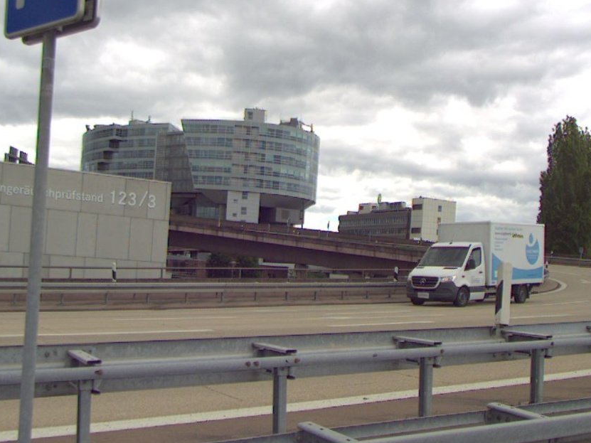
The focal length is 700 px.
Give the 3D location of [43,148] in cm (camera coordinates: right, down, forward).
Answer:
(-119, -33, 326)

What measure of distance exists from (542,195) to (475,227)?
186 ft

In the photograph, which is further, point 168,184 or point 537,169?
point 537,169

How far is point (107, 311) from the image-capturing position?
16424mm

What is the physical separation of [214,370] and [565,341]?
3963 millimetres

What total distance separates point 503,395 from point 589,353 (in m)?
4.36

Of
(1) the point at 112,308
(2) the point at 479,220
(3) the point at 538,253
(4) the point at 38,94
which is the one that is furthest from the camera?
(3) the point at 538,253

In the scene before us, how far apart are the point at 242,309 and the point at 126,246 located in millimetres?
56707

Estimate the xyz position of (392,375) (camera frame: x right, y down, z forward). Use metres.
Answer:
(1.05, 1.62, 7.59)

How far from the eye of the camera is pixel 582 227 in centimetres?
7844

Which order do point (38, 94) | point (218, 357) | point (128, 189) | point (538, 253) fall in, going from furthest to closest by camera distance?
point (128, 189) → point (538, 253) → point (218, 357) → point (38, 94)

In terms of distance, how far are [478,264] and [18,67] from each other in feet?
77.3

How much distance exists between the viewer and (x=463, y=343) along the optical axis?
5565mm

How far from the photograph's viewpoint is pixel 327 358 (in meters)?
5.34

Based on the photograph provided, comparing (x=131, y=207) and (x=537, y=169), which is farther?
(x=537, y=169)

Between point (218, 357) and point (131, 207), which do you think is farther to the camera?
point (131, 207)

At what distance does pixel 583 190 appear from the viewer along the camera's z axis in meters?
78.6

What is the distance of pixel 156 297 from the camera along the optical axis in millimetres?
21708

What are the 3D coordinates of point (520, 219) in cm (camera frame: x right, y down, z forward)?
(855, -5, 2745)

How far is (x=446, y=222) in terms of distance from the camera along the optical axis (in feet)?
89.9

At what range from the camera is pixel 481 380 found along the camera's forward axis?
7.35 m

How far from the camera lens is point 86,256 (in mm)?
70312

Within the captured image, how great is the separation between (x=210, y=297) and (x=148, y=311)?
5.60 m
